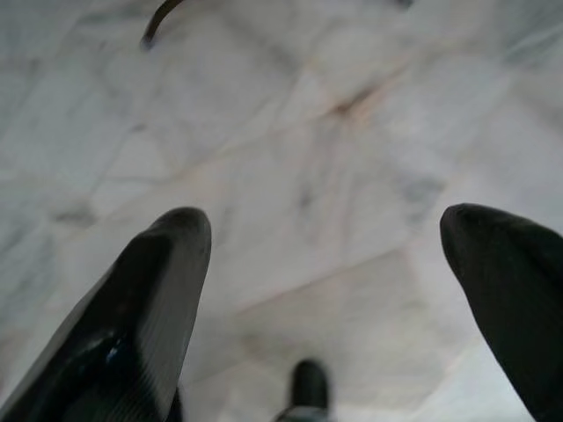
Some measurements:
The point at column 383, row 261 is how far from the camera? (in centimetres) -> The point at column 383, row 261 lies at roughly 65.2 cm from the camera.
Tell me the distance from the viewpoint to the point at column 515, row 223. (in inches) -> The point at column 515, row 223 lies at roughly 2.9 in from the camera.
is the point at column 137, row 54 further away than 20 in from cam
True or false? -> true
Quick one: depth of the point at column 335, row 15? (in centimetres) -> Measured from the camera, the point at column 335, row 15 is 84.4 cm away.
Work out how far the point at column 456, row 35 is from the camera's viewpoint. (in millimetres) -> Along the camera's viewing axis, the point at column 456, row 35 is 811 mm out.
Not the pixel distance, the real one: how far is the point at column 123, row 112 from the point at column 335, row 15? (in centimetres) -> Measured in 3D, the distance from the point at column 123, row 112 to the point at column 335, row 15 is 56.1 cm.
